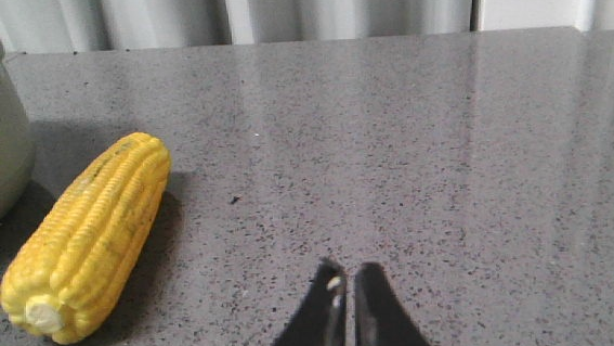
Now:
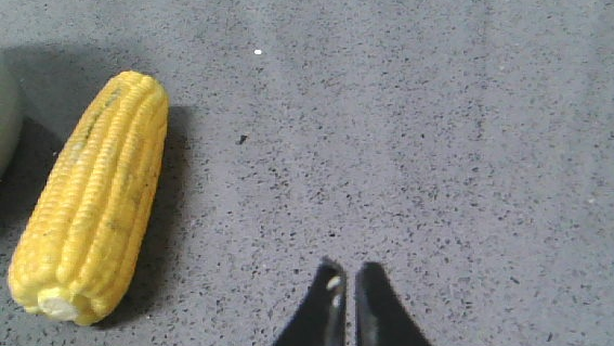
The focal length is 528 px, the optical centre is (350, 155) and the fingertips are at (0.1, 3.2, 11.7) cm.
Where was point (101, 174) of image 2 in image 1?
[104, 203]
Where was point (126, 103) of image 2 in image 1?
[134, 154]
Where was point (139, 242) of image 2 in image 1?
[128, 270]
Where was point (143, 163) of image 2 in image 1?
[142, 204]
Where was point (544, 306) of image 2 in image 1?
out of view
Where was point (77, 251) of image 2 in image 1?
[73, 260]
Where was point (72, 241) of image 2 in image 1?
[69, 251]
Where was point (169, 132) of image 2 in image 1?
[167, 190]
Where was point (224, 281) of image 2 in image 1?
[204, 315]
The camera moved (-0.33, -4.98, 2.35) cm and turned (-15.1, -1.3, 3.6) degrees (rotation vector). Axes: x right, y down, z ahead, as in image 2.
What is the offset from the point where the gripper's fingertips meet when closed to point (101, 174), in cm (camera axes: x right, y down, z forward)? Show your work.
In image 1: (104, 203)
Lens distortion: small
With the camera's turn undone = (104, 203) rotated by (15.1, 1.3, -3.6) degrees = (116, 78)
Disparity in y = 78 − 174 = -96 px
Pixels from centre = 78 − 155 = -77 px
Depth = (focal length × move down − pixels from centre × move ahead) ÷ disparity = (528 × (-4.98) − (-77) × 2.35) ÷ (-96) = (-2629.44 − (-180.95)) ÷ (-96) = -2448.49 ÷ (-96) = 25.5 cm
Right of the camera = (x − centre x) × depth ÷ focal length = (101 − 350) × 25.5 ÷ 528 = -12.0 cm
Down from the camera = (y − centre y) × depth ÷ focal length = (174 − 155) × 25.5 ÷ 528 = 0.9 cm
From the fingertips = (right, down, depth) − fingertips = (-12.0, 0.9, 25.5) − (0.1, 3.2, 11.7) = (-12.1, -2.3, 13.8) cm
If I closed now, would that point be between the fingertips? no
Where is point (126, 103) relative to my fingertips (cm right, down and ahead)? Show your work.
In image 1: (134, 154)
Lens distortion: small
With the camera's turn undone = (134, 154) rotated by (15.1, 1.3, -3.6) degrees = (137, 26)
Disparity in y = 26 − 103 = -77 px
Pixels from centre = 26 − 155 = -129 px
Depth = (focal length × move down − pixels from centre × move ahead) ÷ disparity = (528 × (-4.98) − (-129) × 2.35) ÷ (-77) = (-2629.44 − (-303.15)) ÷ (-77) = -2326.29 ÷ (-77) = 30.2 cm
Right of the camera = (x − centre x) × depth ÷ focal length = (126 − 350) × 30.2 ÷ 528 = -12.8 cm
Down from the camera = (y − centre y) × depth ÷ focal length = (103 − 155) × 30.2 ÷ 528 = -3.0 cm
From the fingertips = (right, down, depth) − fingertips = (-12.8, -3.0, 30.2) − (0.1, 3.2, 11.7) = (-12.9, -6.2, 18.5) cm
If I closed now, would that point be between the fingertips? no
